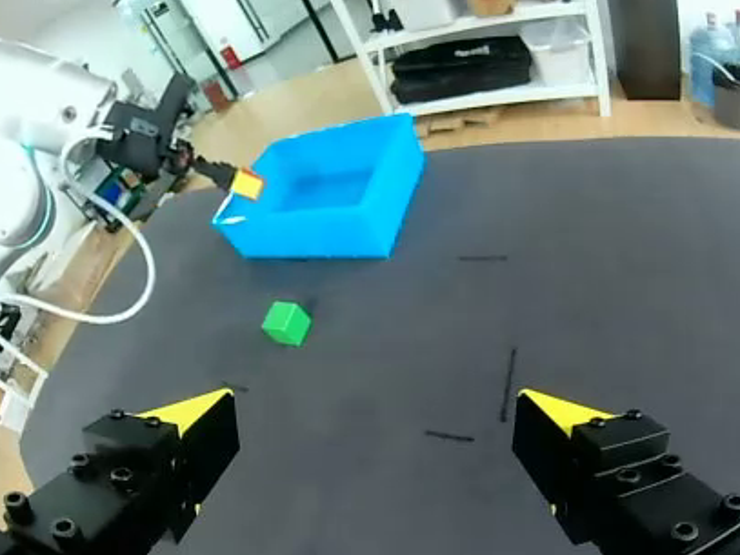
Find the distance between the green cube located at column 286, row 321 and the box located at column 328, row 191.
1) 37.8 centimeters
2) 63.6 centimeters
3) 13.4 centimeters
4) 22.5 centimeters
4
